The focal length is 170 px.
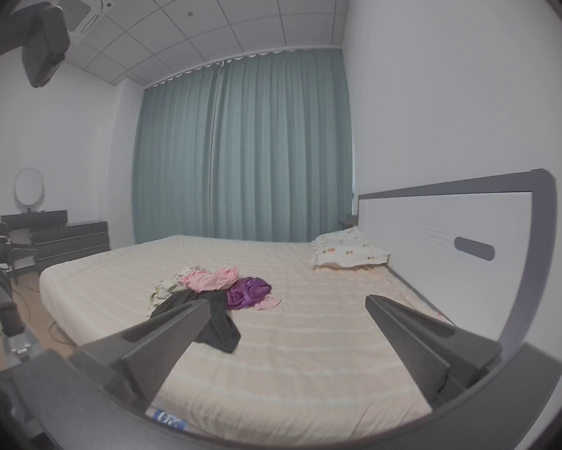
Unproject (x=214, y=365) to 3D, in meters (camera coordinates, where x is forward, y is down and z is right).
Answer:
(0.325, 0.334, -0.158)

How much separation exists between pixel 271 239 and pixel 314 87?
1915 mm

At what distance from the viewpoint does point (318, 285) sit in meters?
0.752

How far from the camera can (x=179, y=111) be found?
77.70 inches

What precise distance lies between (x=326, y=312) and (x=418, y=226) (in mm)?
505

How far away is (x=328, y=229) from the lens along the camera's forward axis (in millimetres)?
1903

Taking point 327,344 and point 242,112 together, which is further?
point 242,112

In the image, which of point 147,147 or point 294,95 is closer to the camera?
point 294,95

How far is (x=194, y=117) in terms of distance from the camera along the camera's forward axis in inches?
76.68

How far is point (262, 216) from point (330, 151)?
3.508ft

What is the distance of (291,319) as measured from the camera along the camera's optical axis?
522 mm

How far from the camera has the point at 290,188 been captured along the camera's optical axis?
6.204 feet

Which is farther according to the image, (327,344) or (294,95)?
(294,95)

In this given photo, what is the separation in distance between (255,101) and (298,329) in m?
2.303

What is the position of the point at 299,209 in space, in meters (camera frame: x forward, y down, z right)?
(1.912, -0.168, 0.205)

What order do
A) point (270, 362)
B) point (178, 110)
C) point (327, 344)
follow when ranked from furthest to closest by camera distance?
1. point (178, 110)
2. point (327, 344)
3. point (270, 362)

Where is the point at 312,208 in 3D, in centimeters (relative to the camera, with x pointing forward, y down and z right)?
(189.3, -18.5, 35.9)

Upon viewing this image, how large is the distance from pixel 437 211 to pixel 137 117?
12.638ft

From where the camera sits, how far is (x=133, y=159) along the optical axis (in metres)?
2.184

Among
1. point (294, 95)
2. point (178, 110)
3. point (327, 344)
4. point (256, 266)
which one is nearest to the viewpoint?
point (327, 344)

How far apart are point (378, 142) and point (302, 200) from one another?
1.036m

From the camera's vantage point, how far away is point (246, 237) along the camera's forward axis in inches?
80.44

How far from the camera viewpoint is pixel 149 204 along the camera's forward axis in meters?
2.235
